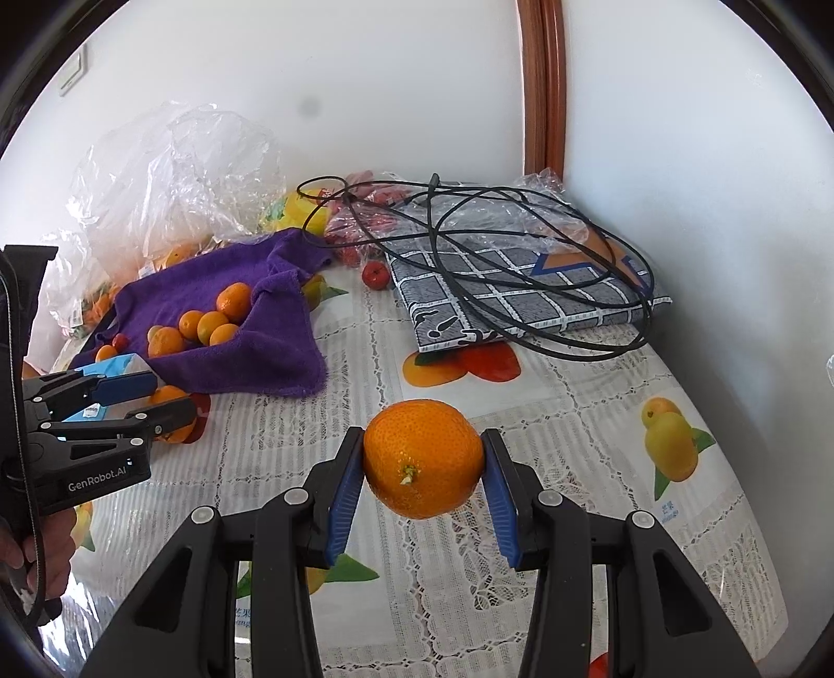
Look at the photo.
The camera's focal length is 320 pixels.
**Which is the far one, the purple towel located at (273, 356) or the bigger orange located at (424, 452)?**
purple towel

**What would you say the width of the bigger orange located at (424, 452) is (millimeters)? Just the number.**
40

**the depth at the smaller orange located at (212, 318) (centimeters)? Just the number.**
24.9

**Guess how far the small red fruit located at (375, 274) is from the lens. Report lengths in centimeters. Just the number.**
29.3

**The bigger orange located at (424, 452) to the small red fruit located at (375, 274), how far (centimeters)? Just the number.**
22.8

